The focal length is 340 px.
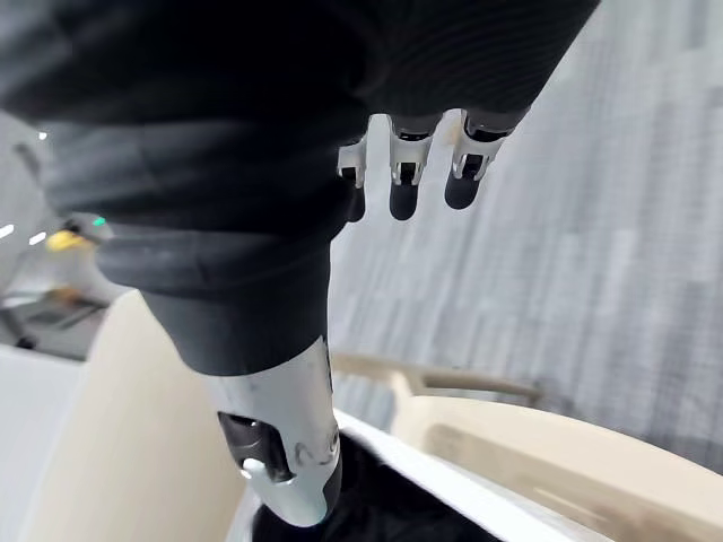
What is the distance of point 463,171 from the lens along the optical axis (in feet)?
0.48

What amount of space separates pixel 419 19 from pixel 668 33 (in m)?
1.03

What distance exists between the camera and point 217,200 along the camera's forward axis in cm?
4.8

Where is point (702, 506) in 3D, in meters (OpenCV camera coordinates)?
(0.169, 0.108, 0.159)

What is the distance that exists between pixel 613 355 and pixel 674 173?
1.135 ft

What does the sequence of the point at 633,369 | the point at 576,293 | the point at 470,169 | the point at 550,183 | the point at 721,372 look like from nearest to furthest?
the point at 470,169 < the point at 721,372 < the point at 633,369 < the point at 576,293 < the point at 550,183

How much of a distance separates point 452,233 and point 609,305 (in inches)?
19.10

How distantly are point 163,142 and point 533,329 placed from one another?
787 mm

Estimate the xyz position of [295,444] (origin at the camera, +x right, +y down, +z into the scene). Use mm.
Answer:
(-15, 43, 92)

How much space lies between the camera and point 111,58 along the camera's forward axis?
0.118ft

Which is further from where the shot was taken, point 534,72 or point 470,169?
point 470,169

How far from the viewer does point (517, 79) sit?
6.1cm

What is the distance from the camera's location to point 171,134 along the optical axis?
4.3 cm

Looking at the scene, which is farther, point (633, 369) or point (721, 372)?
point (633, 369)

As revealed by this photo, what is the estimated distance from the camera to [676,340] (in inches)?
20.65

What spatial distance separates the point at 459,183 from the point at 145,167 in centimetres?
13.6

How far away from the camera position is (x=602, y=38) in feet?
2.65

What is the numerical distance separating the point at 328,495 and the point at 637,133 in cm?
89.0

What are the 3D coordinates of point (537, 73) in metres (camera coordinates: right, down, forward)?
(0.035, -0.039, 0.064)

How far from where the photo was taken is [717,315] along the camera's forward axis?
0.49 m

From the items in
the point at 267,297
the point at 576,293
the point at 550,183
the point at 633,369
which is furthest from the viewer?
the point at 550,183

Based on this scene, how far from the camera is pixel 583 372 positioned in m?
0.61

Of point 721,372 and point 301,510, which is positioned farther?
point 721,372
